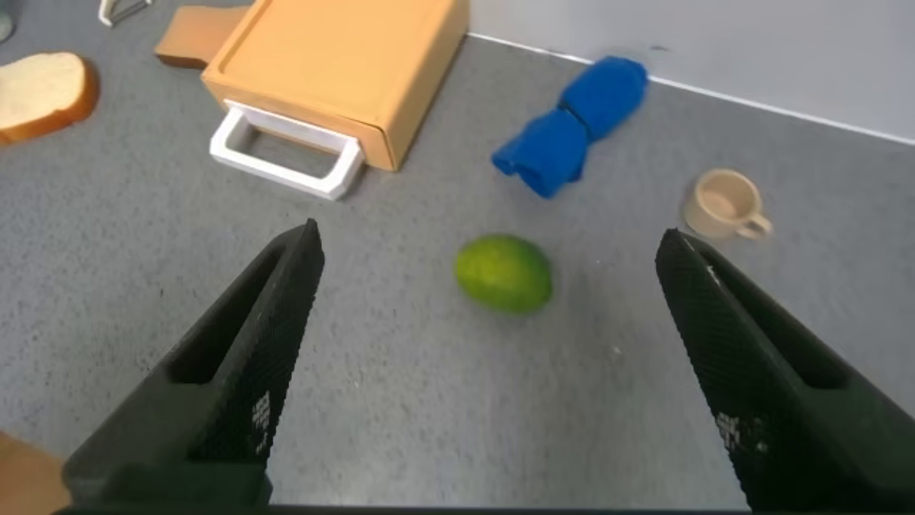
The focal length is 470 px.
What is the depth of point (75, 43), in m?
0.573
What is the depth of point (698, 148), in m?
0.473
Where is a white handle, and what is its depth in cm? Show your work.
Position in the image: (246, 116)
Endpoints: (277, 180), (296, 120)
Size in the image = √((296 − 277)² + (180 − 120)²) = 63 px
True size ≈ 6.2 cm
Distance = focal length × true size / size in the image = 470 × 6.2 / 63 = 46.3 cm
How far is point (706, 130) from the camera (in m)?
0.480
